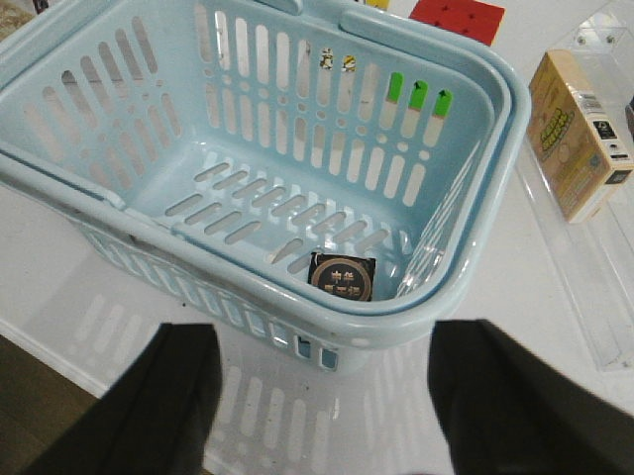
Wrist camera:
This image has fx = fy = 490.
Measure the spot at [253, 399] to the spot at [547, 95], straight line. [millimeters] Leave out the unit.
402
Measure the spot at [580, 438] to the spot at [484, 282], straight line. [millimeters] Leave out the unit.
392
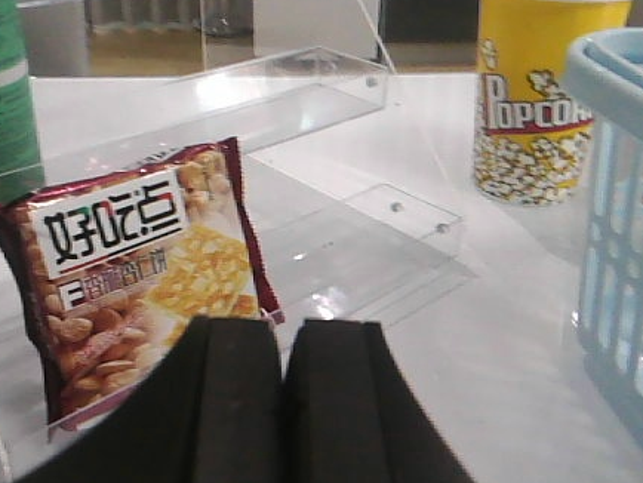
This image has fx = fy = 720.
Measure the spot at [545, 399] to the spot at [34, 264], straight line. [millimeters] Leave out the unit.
286
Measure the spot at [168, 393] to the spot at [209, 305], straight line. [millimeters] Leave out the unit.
319
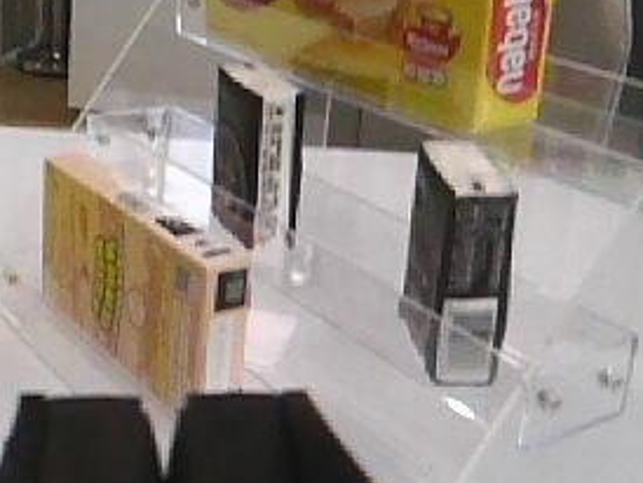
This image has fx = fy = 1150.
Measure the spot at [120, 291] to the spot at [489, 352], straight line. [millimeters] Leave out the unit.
189
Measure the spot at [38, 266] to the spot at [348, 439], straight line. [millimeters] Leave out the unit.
201
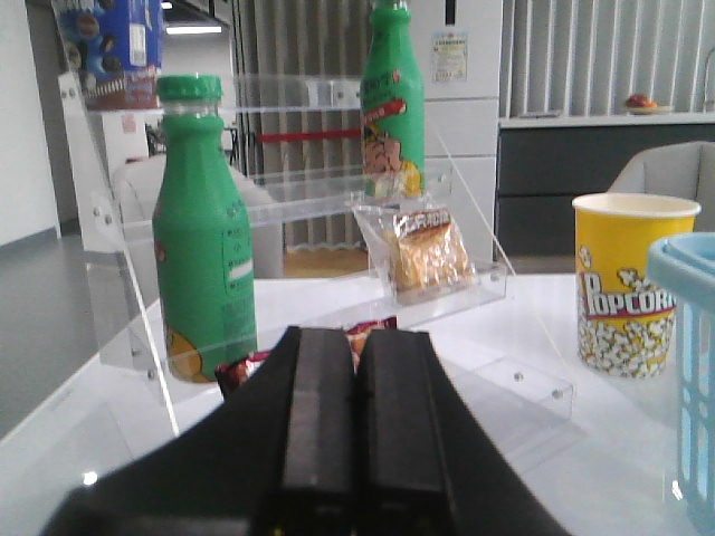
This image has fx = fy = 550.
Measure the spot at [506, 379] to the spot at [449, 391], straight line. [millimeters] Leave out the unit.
532
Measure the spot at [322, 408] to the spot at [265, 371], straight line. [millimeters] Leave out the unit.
14
